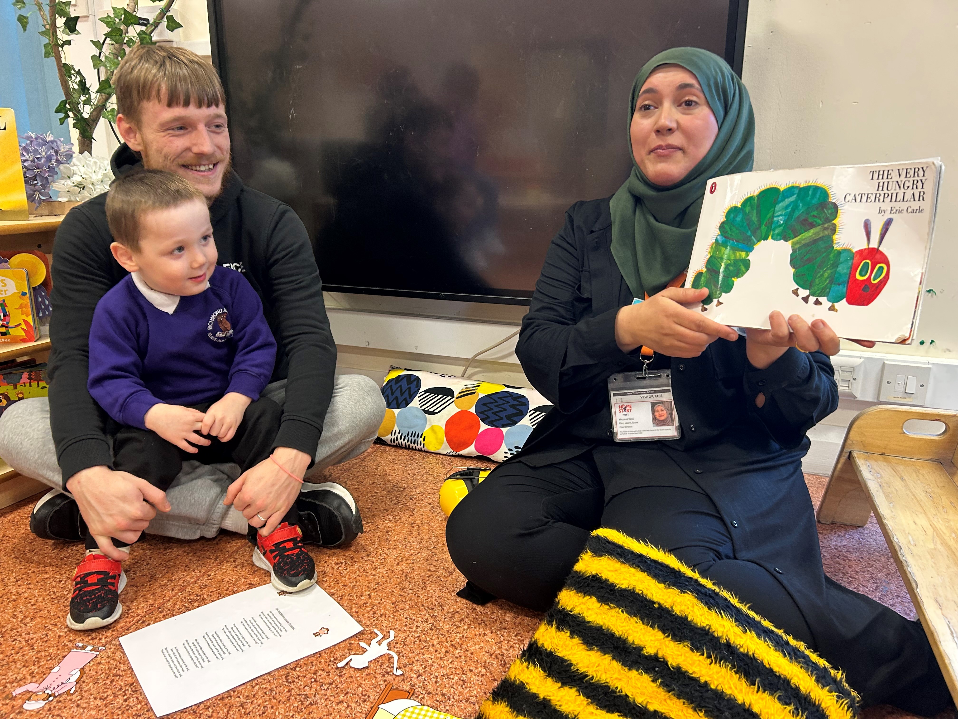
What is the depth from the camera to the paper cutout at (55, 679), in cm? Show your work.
Opposite edges: (23, 706), (103, 646)
Physical span parallel to the image plane ≈ 15.7 cm
Apparent span = √((103 - 23)² + (706 - 646)²) = 100 px
Focal length ≈ 640 px
Distance = focal length × physical span / apparent span = 640 × 15.7 / 100 = 100.5 cm
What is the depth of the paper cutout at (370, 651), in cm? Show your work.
Opposite edges: (337, 664), (402, 672)
Physical span parallel to the image plane ≈ 10.8 cm
Apparent span = √((402 - 337)² + (672 - 664)²) = 65 px
Distance = focal length × physical span / apparent span = 640 × 10.8 / 65 = 106.3 cm
